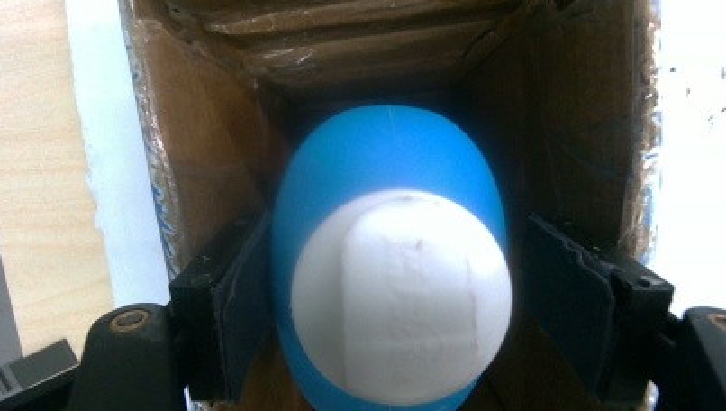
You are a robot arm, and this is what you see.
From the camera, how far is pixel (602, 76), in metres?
0.088

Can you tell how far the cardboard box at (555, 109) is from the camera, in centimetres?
10.8

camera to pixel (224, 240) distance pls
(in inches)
3.1

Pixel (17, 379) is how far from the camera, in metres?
0.278

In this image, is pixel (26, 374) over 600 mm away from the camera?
no

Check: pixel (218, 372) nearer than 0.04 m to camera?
no

